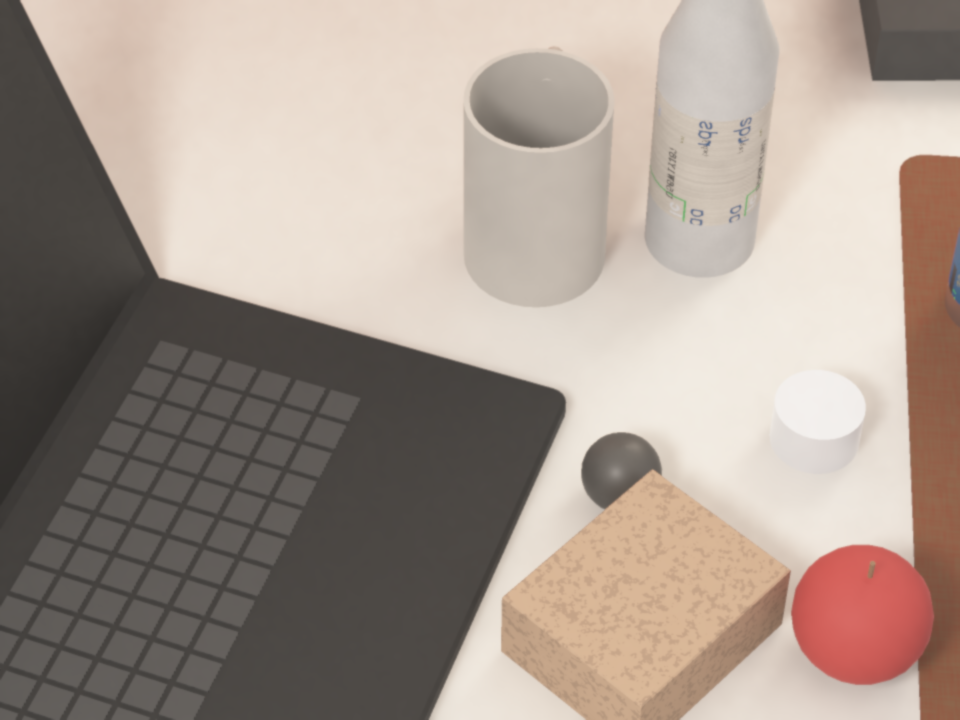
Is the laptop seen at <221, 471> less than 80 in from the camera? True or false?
True.

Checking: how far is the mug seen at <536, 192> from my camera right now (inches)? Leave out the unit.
49.4

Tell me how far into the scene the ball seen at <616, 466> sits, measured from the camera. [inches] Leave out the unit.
47.3

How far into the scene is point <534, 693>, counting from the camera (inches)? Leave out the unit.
45.7

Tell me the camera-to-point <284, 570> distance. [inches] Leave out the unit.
46.9

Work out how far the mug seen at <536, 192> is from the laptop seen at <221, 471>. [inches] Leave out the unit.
8.3

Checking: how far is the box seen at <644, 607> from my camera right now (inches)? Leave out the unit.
44.8

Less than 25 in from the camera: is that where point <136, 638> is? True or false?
False.

